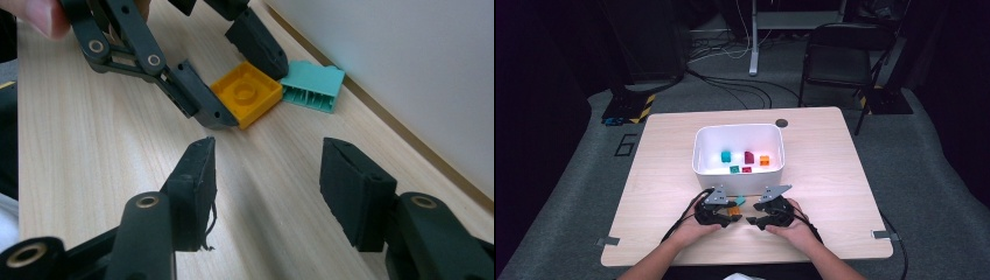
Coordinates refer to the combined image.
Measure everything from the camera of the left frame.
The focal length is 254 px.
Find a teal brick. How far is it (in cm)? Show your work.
Location: (311, 85)
Opposite edges: (285, 76), (339, 91)
Size in pixels = √((339 − 285)² + (91 − 76)²) = 56 px
Physical size ≈ 3.1 cm
Depth = focal length × physical size / size in pixels = 254 × 3.1 / 56 = 14.1 cm
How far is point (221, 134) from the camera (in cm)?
14.6
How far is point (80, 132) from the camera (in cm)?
16.1
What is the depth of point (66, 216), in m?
0.13
